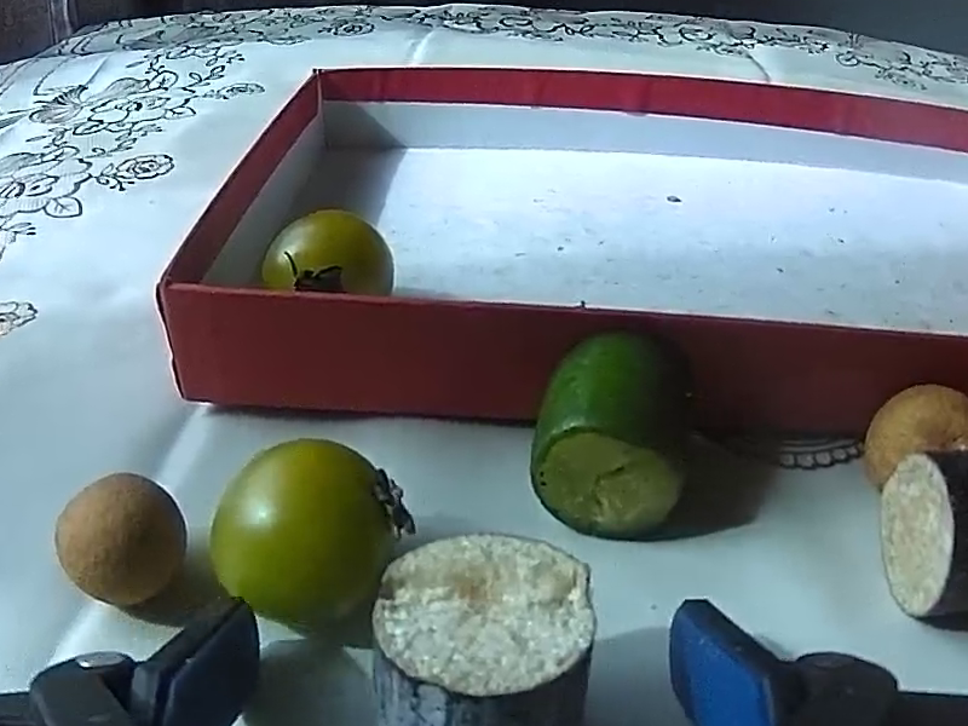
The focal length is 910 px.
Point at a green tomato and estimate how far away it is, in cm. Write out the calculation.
Position in the image: (333, 253)
Edges: (270, 246), (390, 254)
Apparent size = √((390 - 270)² + (254 - 246)²) = 120 px
Real size ≈ 3.1 cm
Depth = focal length · real size / apparent size = 910 · 3.1 / 120 = 23.5 cm
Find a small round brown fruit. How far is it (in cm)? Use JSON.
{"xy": [117, 537], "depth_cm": 15.8}
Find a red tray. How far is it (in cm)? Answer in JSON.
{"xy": [501, 182], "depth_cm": 32.6}
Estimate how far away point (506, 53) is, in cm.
48.5
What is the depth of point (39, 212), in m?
0.319
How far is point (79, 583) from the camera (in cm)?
16.0
